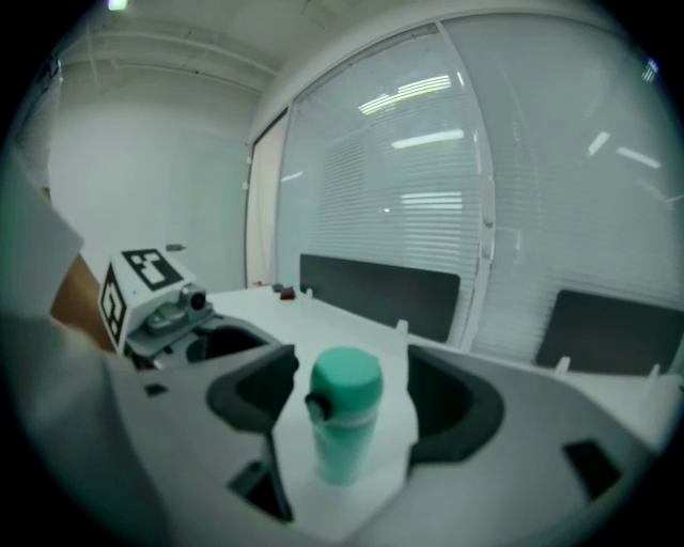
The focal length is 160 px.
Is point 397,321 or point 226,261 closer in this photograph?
point 397,321

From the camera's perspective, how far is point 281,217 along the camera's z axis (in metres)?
1.118

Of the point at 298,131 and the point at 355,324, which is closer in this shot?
the point at 355,324

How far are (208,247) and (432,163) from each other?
83.93 inches

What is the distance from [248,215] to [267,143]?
3.045ft

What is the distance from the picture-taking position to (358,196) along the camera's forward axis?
26.73 inches

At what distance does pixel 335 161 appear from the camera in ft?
2.478

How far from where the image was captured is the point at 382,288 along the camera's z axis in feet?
1.966

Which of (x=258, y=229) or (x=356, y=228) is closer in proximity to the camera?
(x=356, y=228)

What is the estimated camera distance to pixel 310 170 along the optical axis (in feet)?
2.907

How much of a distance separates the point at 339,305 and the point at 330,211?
474 mm

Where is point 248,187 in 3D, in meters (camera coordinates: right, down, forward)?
(-1.226, -1.039, 1.724)

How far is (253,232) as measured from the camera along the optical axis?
82.01 inches

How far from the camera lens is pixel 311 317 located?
662 millimetres

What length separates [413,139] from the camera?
494 millimetres

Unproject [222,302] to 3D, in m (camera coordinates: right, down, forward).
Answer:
(-0.653, 0.178, 0.726)

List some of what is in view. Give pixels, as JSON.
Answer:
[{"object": "cup", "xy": [345, 427]}]

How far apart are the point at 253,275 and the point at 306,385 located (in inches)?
87.74
